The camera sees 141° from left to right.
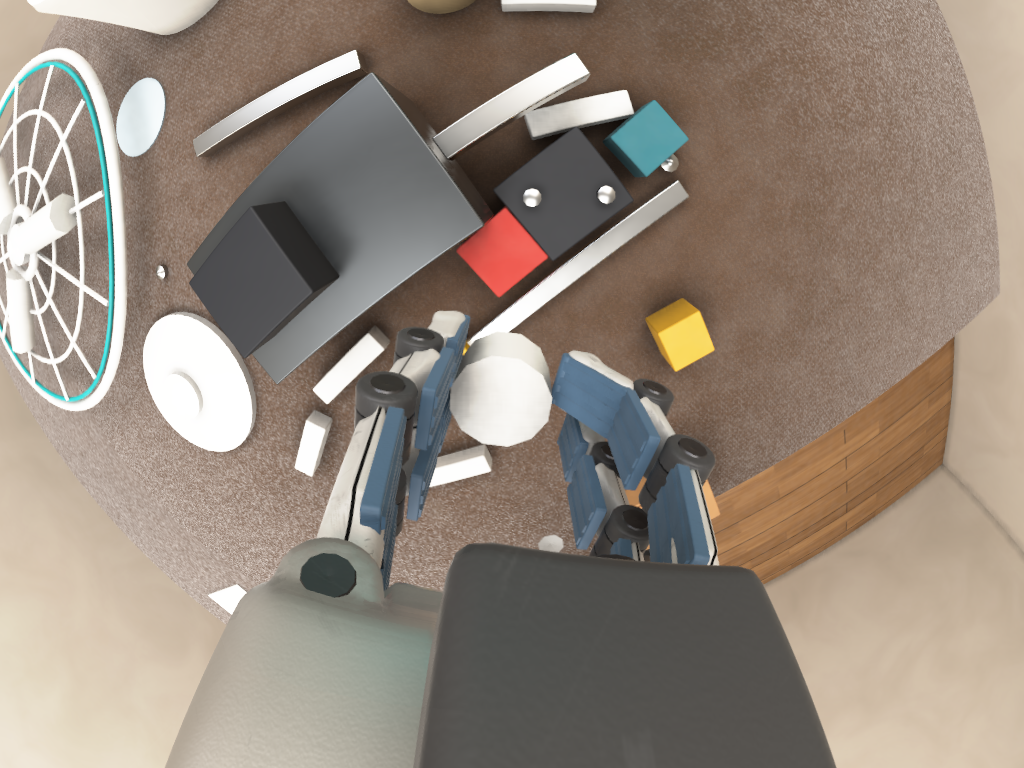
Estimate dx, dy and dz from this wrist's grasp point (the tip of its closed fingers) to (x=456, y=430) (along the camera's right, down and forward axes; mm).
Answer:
(-70, 49, 358)

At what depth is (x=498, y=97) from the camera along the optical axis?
0.279 m

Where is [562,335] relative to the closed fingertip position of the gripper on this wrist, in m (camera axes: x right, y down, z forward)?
(0.053, -0.061, 0.300)

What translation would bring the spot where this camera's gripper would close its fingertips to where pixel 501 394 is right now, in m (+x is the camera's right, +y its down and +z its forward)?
(-0.005, -0.005, -0.013)

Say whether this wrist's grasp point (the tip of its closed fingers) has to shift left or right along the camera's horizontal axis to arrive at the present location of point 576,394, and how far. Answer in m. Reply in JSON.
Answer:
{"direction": "right", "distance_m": 0.020}

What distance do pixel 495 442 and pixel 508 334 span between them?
0.041 m

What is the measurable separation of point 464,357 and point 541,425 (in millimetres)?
39

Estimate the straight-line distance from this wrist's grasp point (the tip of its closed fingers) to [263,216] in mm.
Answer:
232

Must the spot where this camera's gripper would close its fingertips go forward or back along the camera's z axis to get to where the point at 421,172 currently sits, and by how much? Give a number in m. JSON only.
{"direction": "forward", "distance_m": 0.118}

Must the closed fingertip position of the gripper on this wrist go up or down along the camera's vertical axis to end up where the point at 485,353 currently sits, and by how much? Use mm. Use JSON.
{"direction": "up", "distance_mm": 19}

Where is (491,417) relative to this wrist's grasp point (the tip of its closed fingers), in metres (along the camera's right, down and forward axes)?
(-0.009, 0.003, -0.009)

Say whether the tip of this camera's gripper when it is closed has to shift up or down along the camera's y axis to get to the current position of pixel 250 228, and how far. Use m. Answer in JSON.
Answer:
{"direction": "up", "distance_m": 0.116}

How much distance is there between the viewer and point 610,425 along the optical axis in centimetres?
13.3

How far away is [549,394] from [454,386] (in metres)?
0.032

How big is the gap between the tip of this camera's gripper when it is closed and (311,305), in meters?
0.245

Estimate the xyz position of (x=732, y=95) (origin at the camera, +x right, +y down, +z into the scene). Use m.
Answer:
(0.231, -0.303, 0.321)

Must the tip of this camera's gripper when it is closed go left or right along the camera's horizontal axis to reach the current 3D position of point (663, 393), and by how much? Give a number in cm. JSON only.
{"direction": "right", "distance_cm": 4.7}

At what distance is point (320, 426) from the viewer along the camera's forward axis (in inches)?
18.84

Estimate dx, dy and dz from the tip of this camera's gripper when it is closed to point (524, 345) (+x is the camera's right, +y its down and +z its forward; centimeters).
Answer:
(0.3, -2.3, 0.1)

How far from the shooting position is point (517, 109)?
28.4 cm
